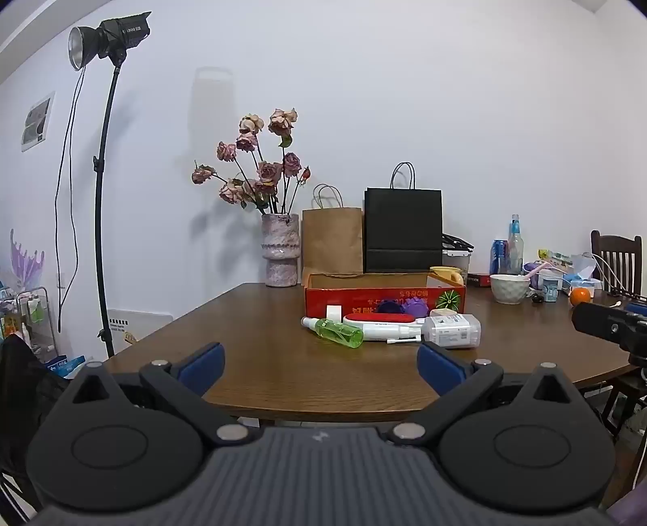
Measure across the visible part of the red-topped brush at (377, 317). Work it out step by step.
Actual size ~ 12.1 cm
Endpoints: (345, 317), (414, 318)
Size in the image = sqrt((414 - 345)**2 + (318 - 317)**2) = 69 px
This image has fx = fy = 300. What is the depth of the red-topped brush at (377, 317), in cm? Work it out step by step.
Depth = focal length * actual size / size in the image = 300 * 12.1 / 69 = 52.6 cm
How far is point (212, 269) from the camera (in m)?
1.11
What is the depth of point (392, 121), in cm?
100.1
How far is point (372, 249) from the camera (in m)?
0.95
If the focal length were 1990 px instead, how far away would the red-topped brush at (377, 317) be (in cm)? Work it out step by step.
Depth = focal length * actual size / size in the image = 1990 * 12.1 / 69 = 349.0 cm
